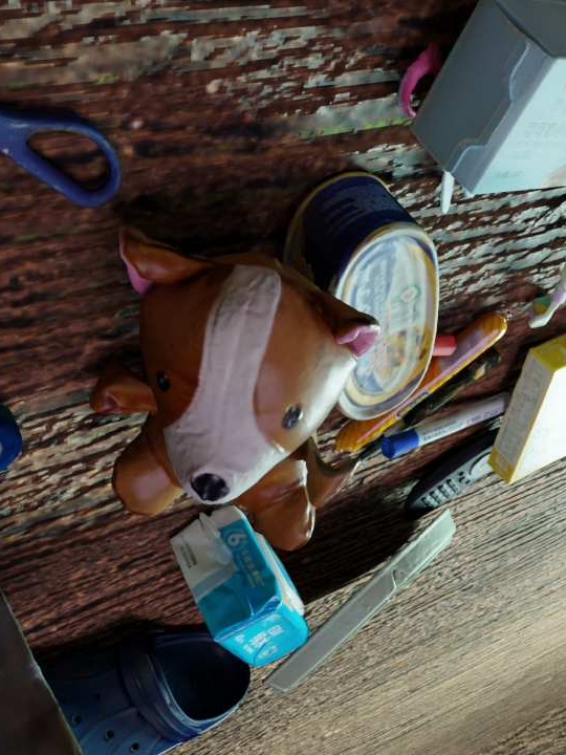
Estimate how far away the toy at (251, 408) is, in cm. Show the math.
Edge pixels: (260, 254), (204, 505)
Physical size ~ 12.8 cm
Apparent size = sqrt((260 - 204)**2 + (505 - 254)**2) = 257 px
Focal length ~ 960 px
Depth = focal length * physical size / apparent size = 960 * 12.8 / 257 = 47.8 cm
